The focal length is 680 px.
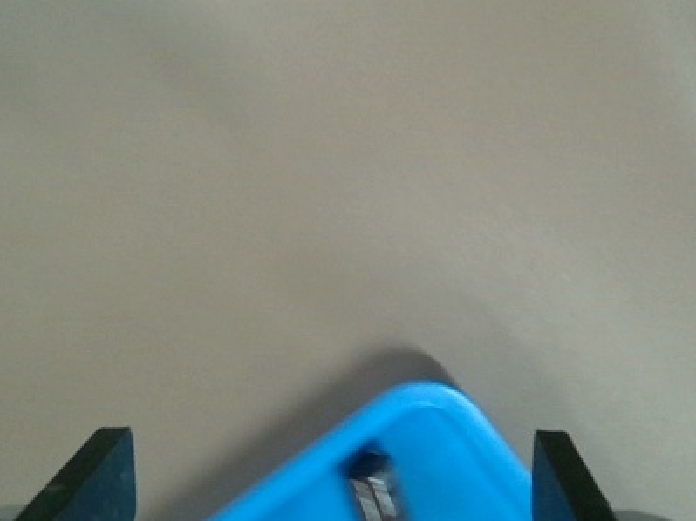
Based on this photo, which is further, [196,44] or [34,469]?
[34,469]

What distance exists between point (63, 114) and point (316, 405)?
21.7 cm

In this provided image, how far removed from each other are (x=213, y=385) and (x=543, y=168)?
0.753 feet

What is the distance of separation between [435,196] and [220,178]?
0.121m

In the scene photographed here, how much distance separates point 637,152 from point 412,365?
0.182m

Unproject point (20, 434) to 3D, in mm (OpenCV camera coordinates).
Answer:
(-189, 100, 404)

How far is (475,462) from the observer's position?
1.370 ft

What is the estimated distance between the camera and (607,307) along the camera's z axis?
1.330 ft

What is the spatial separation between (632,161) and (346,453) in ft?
0.792

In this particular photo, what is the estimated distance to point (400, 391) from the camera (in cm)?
37.5

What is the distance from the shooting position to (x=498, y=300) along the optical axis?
401 mm

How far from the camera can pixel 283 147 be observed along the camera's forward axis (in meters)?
0.373

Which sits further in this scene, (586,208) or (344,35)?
(586,208)

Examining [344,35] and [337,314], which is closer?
[344,35]

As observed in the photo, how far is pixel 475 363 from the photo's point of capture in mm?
409

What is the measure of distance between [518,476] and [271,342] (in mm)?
161

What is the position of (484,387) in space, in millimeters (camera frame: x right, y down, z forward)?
(83, 77, 413)

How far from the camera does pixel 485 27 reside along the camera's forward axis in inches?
14.30

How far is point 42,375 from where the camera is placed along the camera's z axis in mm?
396

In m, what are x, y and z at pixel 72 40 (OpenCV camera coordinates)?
(-0.146, -0.116, 0.354)

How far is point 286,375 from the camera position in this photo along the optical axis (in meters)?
0.405
